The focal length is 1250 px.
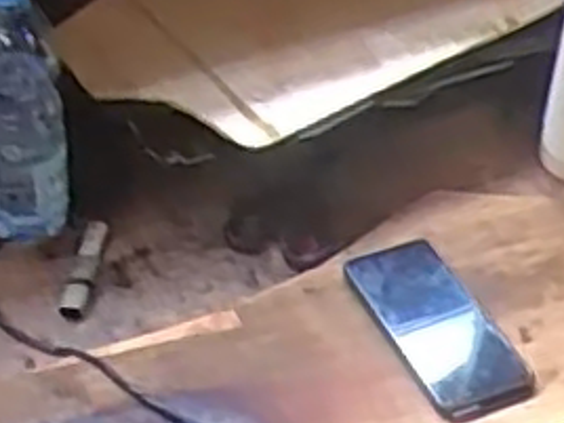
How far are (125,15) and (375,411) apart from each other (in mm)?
394

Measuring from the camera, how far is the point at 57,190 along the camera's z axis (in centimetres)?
94.1

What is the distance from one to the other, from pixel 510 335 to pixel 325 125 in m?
0.212

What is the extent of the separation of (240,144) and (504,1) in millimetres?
277

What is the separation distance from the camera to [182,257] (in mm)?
971

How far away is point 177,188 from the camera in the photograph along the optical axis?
3.292 ft

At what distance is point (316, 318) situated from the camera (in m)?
0.915

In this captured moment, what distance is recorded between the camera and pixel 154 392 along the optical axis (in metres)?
0.864

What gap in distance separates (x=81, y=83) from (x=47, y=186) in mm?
91

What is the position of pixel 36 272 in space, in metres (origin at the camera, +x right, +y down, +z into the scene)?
(-0.186, 0.046, 0.951)

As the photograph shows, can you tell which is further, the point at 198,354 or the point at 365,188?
the point at 365,188

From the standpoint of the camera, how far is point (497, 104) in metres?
1.057

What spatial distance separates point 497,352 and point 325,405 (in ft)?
0.432

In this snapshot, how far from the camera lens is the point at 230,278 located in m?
0.954

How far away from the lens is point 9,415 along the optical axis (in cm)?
85.0

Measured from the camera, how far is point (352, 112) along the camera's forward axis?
0.966 metres

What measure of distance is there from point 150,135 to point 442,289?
265 mm

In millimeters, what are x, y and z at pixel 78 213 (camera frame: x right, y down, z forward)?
(-160, 2, 990)

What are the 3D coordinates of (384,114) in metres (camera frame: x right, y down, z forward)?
(0.084, -0.079, 1.023)

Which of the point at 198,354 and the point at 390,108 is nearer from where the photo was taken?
the point at 198,354
